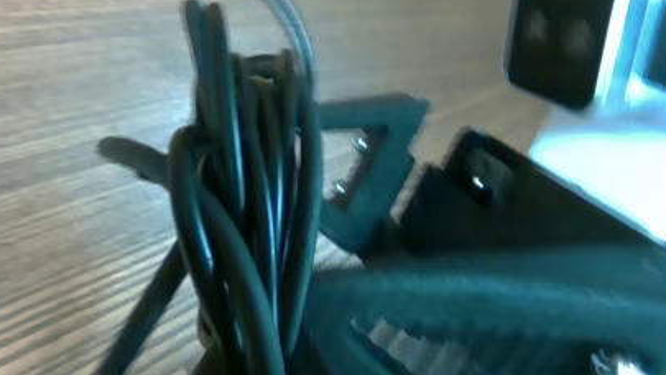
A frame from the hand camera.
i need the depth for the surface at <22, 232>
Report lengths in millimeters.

226mm.

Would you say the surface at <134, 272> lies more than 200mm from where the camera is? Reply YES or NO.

YES.

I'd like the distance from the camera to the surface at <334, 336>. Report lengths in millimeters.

101mm.

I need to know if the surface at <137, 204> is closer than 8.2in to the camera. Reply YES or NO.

NO.

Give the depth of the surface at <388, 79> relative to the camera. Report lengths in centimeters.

44.3cm.

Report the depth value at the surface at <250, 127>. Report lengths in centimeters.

8.7cm.

